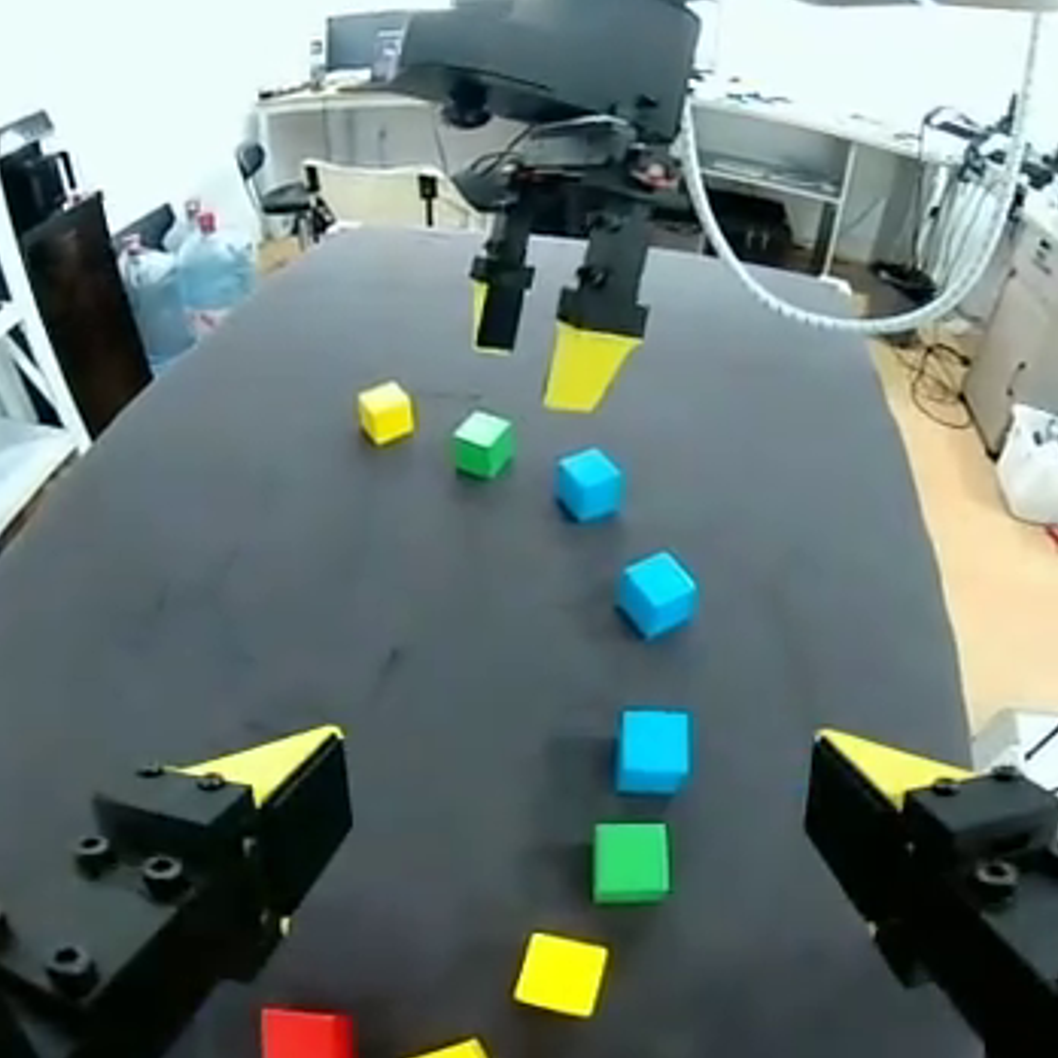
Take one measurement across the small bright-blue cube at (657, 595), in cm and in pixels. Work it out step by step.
True size ≈ 4.1 cm
Edges: (641, 563), (674, 628)
Apparent size = sqrt((674 - 641)^2 + (628 - 563)^2) = 73 px
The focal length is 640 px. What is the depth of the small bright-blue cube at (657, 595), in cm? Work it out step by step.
Distance = focal length * true size / apparent size = 640 * 4.1 / 73 = 35.9 cm
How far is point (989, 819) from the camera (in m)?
0.061
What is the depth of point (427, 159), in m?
2.806
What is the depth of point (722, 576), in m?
0.388
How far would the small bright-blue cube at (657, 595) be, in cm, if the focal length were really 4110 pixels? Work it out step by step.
Distance = focal length * true size / apparent size = 4110 * 4.1 / 73 = 230.8 cm
